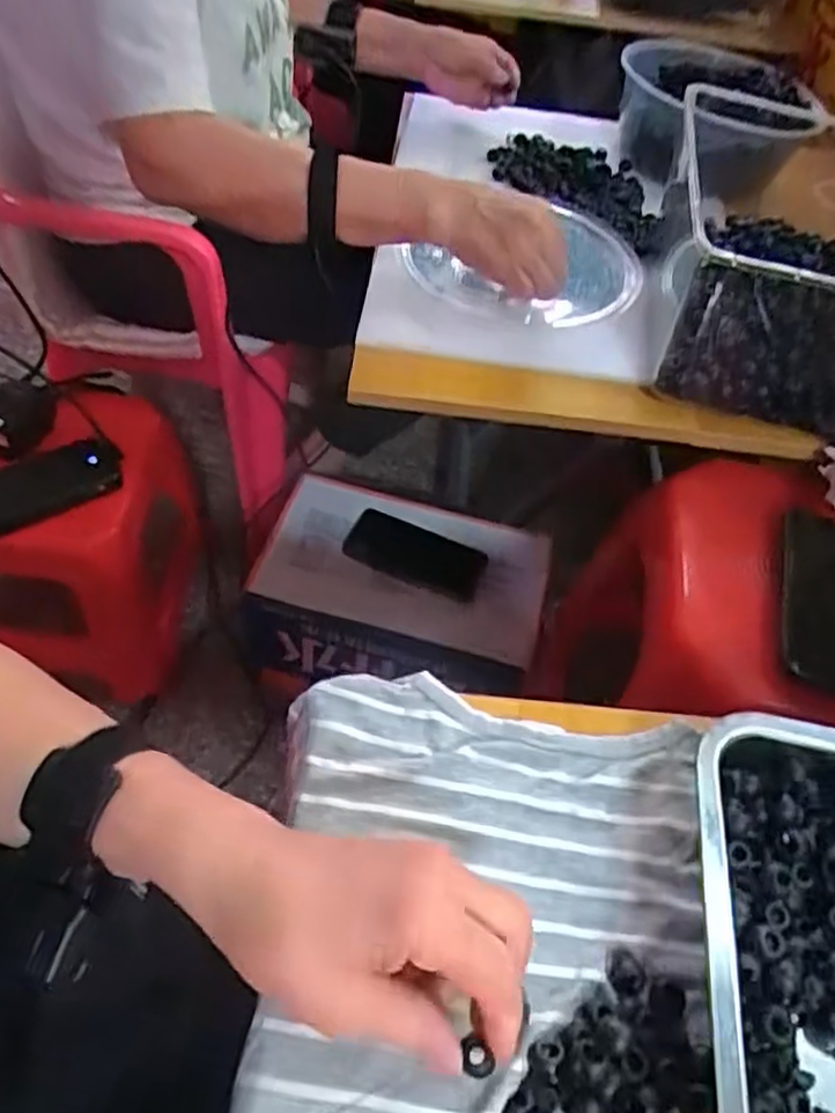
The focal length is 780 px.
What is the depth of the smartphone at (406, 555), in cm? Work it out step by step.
Opposite edges: (350, 530), (480, 582)
Actual size parallel to the image plane ~ 16.7 cm
Size in the image = sqrt((480 - 350)**2 + (582 - 530)**2) = 140 px
Depth = focal length * actual size / size in the image = 780 * 16.7 / 140 = 93.0 cm
